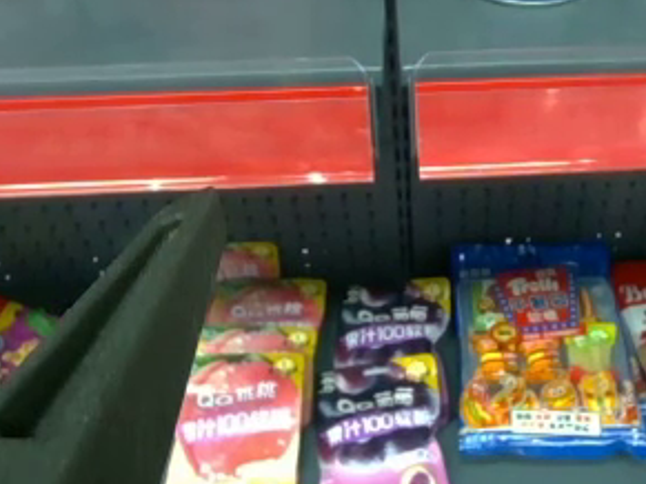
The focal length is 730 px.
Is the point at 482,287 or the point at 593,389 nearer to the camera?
the point at 593,389

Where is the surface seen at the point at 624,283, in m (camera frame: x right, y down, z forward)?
(0.307, 0.042, 0.691)

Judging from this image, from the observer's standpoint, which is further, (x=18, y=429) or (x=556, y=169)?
(x=556, y=169)

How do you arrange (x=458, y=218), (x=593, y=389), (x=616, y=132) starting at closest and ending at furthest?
1. (x=616, y=132)
2. (x=593, y=389)
3. (x=458, y=218)

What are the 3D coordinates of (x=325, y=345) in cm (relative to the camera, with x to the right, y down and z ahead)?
(0.6, 10.1, 71.3)

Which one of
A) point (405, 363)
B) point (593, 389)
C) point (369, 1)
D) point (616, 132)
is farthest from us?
point (405, 363)

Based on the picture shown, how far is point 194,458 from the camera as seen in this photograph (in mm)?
625

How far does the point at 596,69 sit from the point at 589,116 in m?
0.02

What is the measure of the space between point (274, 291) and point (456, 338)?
0.623ft

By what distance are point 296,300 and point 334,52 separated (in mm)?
440

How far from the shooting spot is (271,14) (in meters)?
0.35

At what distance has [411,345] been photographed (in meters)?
0.68

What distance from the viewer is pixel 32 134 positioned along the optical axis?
0.32 m

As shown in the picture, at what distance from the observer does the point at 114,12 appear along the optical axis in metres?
0.37

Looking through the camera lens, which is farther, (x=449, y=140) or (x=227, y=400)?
(x=227, y=400)

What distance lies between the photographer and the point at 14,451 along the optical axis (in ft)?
0.27

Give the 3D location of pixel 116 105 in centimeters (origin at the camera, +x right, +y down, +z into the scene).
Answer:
(-8.1, -5.5, 31.2)

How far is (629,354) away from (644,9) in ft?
1.31

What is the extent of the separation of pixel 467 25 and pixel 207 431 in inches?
17.09

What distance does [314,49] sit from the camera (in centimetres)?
31.8

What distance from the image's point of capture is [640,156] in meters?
0.29

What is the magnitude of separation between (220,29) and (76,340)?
266 mm

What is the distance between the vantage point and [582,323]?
0.65 metres
